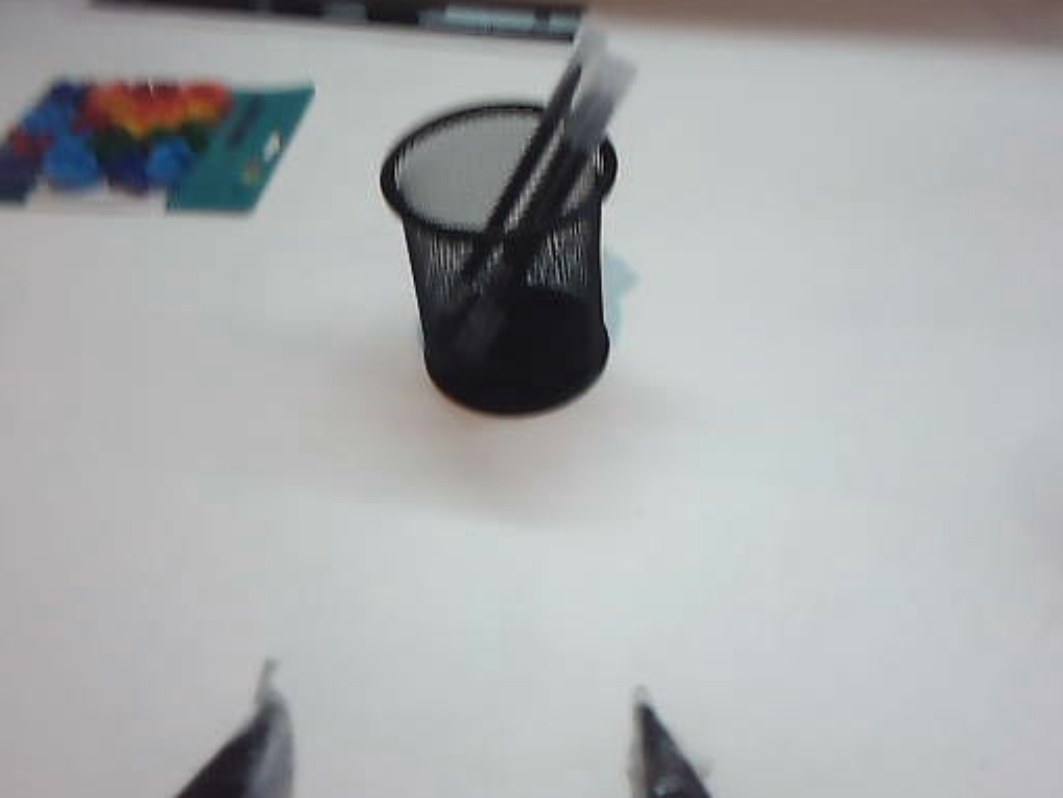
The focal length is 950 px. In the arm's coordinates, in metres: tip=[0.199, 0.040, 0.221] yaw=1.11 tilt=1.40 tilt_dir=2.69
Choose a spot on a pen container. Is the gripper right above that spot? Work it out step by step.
Pen container: at (502, 270)
Spot straight below the gripper: below the image
Gap right in the image ≈ -0.019 m
Gap up in the image ≈ 0.234 m
Image right, in the arm's axes = (cos(yaw), sin(yaw)) = (cos(1.11), sin(1.11)) = (0.445, 0.896)
Image up, in the arm's axes = (-sin(yaw), cos(yaw)) = (-0.896, 0.445)
Move = gap right × image right + gap up × image up = -0.019 × (0.445, 0.896) + 0.234 × (-0.896, 0.445) = (-0.218, 0.087) m
New position = tip + move = (0.199, 0.040) + (-0.218, 0.087) = (-0.019, 0.127) m
Distance to move = √((-0.218)² + 0.087²) = 0.235 m
Lined up (within 0.02 m)? 0.235 ≥ 0.02, so no
